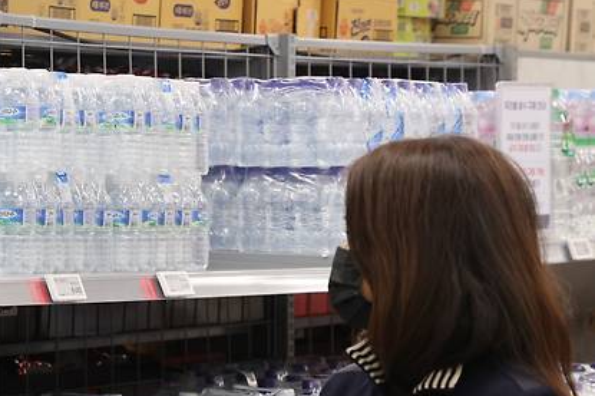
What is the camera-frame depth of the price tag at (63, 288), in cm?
307.8
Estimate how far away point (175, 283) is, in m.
3.328
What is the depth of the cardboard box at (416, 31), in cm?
580.1
